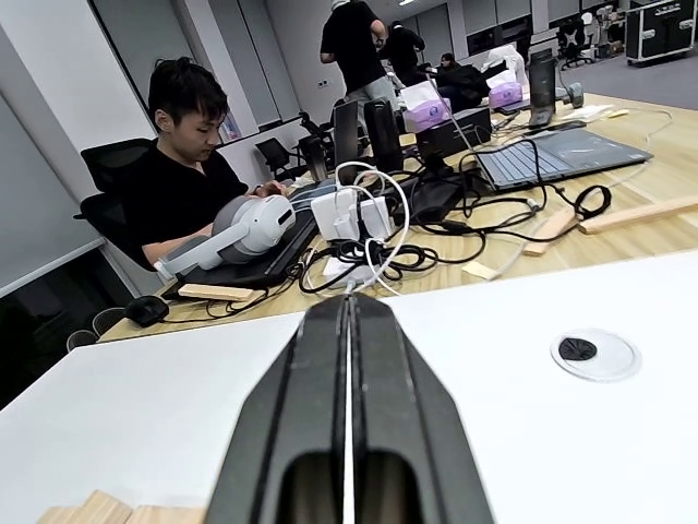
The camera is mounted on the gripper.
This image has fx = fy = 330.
Along the viewing direction, how far away is point (x=576, y=427)? Round it.
Answer:
0.22 meters
Along the viewing direction, how far away is point (x=424, y=381)? Round it.
Answer:
0.06 meters
Along the viewing direction, how far away is point (x=633, y=294)? Round it.
Answer:
0.30 meters
Along the viewing direction, how far away is point (x=670, y=486)? Round it.
Answer:
0.17 meters
